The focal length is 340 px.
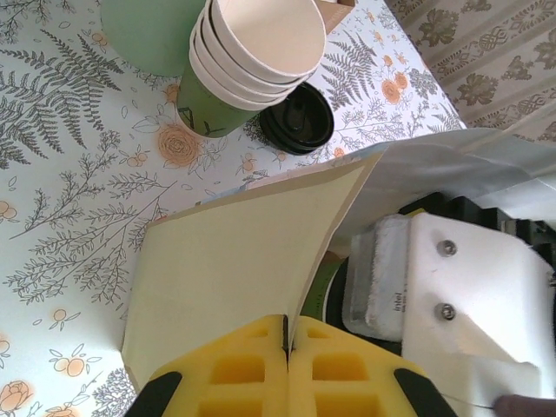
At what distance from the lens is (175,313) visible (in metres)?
0.181

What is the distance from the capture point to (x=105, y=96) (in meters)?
0.315

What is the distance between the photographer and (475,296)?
10.4cm

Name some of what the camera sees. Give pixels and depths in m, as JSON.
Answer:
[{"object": "fern-and-flower tablecloth", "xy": [69, 174], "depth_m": 0.287}]

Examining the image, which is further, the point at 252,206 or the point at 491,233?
the point at 252,206

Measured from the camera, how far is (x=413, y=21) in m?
0.645

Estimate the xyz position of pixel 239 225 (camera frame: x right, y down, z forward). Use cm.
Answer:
(-1.8, 0.7, 14.6)

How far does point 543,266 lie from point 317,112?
0.323 m

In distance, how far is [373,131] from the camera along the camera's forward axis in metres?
0.501

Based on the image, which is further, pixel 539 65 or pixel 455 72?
pixel 455 72

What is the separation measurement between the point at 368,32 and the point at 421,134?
0.614 ft

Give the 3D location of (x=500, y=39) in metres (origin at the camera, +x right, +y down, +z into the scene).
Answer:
(0.379, -0.292, 0.578)

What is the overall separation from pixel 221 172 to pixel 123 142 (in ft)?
0.320

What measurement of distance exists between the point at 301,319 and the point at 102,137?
11.47 inches

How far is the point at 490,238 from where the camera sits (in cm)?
11.3

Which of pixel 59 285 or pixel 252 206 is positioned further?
pixel 59 285

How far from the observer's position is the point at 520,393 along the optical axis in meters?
0.095

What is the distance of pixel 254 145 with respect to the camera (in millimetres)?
389
